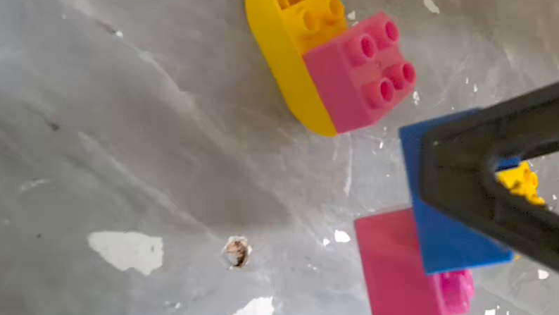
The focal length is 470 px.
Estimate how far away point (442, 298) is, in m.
0.118
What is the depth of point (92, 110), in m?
0.139
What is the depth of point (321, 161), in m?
0.199
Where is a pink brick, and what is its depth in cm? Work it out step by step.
Position in the image: (362, 75)
Opposite edges: (320, 95), (401, 55)
Apparent size = √((401 − 320)² + (95 − 55)²) = 90 px
Actual size ≈ 3.5 cm
Depth = focal length × actual size ÷ apparent size = 470 × 3.5 ÷ 90 = 18.3 cm
